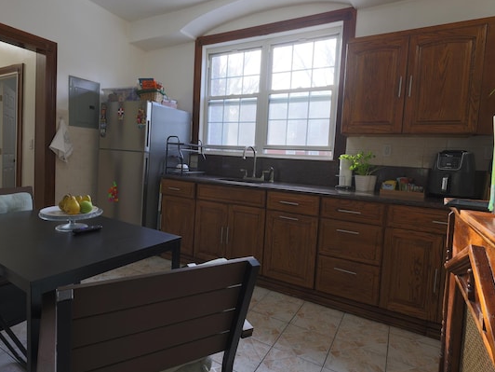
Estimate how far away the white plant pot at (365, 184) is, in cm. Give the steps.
Endpoints: (354, 182), (376, 182)
Actual span ≈ 19.3 cm
Apparent span = 376 − 354 = 22 px
Focal length ≈ 300 px
Distance = focal length × actual span ÷ apparent span = 300 × 19.3 ÷ 22 = 263.2 cm
